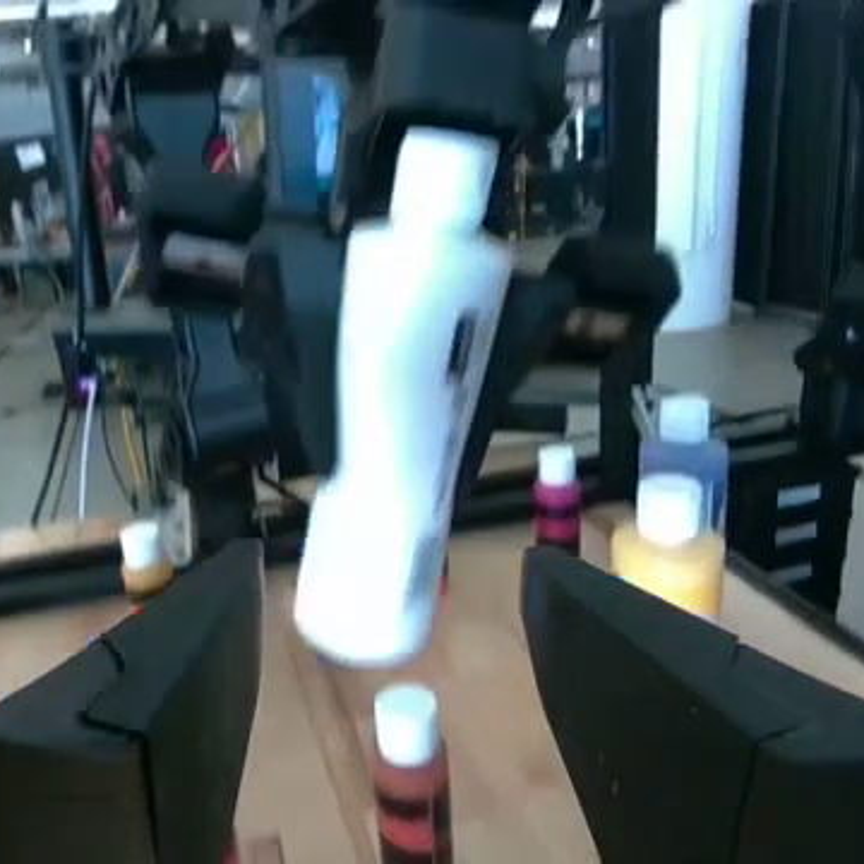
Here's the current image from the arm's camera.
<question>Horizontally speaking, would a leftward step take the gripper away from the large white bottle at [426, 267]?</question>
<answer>Yes</answer>
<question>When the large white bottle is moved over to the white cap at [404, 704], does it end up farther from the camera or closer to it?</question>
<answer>Farther</answer>
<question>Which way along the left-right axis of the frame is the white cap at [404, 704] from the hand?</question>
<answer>Right</answer>
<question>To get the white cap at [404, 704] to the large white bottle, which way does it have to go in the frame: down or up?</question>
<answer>Up</answer>
